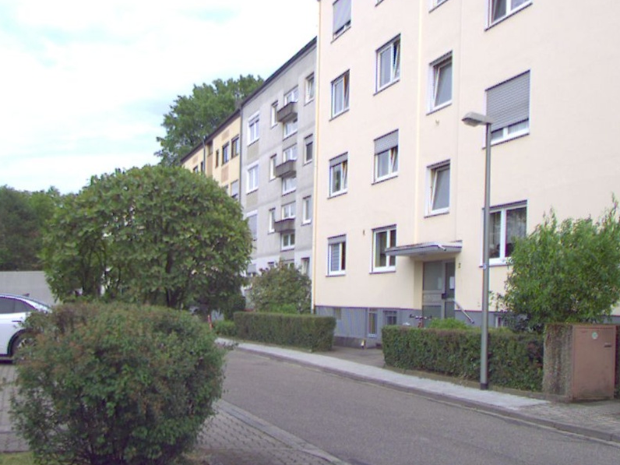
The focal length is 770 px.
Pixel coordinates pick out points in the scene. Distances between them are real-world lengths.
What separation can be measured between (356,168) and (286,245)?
13.4 m

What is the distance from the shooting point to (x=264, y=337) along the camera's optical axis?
25671 mm

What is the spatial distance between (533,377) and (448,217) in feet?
29.1

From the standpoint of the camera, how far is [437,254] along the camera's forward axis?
69.7 ft

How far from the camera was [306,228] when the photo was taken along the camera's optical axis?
36447mm

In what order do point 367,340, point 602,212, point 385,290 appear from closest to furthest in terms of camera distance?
point 602,212 → point 367,340 → point 385,290

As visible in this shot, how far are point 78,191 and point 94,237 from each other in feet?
1.37

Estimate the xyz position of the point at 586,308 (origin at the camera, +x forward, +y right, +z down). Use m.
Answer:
(12.53, 4.29, 1.17)

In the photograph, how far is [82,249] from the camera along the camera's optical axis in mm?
6857

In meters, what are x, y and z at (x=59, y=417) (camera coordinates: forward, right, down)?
(4.54, -1.54, 1.09)

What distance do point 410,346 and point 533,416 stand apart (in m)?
5.53

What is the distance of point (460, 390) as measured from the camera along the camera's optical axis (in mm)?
13058

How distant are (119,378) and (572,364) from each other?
8951 millimetres

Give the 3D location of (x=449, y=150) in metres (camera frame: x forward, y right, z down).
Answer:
(21.14, 3.60, -2.02)

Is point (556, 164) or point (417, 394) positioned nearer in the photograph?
point (417, 394)

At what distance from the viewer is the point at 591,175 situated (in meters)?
15.9

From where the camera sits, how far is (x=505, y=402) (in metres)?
11.7

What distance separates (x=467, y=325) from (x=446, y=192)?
6236 mm

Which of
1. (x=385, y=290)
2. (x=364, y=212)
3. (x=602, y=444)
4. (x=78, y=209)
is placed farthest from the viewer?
(x=364, y=212)

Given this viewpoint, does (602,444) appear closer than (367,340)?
Yes

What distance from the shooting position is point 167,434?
328 inches

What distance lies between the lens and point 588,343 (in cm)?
1174

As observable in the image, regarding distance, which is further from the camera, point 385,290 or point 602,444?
point 385,290
